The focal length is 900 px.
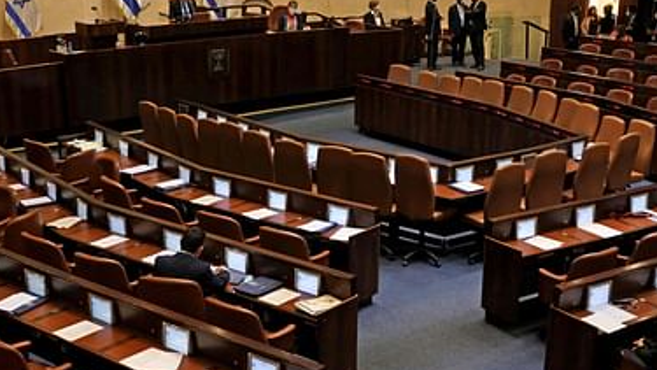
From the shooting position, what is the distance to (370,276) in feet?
25.6

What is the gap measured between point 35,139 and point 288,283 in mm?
7509

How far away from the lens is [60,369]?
17.7 ft

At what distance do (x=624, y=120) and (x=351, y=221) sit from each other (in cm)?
542

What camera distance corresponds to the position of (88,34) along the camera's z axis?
45.5ft

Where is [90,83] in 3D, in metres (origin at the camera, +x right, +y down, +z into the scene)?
(-3.47, -1.47, 13.11)

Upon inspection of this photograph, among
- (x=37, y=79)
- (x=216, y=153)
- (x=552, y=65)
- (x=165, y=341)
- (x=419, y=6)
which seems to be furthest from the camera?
(x=419, y=6)

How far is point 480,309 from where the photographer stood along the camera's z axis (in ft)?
25.9

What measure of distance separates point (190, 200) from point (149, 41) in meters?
6.12

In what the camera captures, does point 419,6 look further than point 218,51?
Yes

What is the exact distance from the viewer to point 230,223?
7.66 metres

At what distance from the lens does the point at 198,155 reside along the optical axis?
10898 millimetres

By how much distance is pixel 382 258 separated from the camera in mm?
9085

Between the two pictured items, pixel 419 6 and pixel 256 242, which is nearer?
pixel 256 242

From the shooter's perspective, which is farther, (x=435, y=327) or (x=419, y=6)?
(x=419, y=6)

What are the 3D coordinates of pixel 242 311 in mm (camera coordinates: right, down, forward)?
(-535, 787, 5559)

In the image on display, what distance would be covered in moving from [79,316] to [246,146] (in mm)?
4400

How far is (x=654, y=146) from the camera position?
11592 mm

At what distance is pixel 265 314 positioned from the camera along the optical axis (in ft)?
21.1

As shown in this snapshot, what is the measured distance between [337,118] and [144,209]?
6.88 m

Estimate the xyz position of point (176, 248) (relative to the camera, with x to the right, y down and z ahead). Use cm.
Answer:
(-126, 52, 738)

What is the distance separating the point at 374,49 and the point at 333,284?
10264 mm

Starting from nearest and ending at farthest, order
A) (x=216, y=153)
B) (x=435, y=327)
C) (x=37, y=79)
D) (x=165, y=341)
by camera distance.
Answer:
(x=165, y=341), (x=435, y=327), (x=216, y=153), (x=37, y=79)
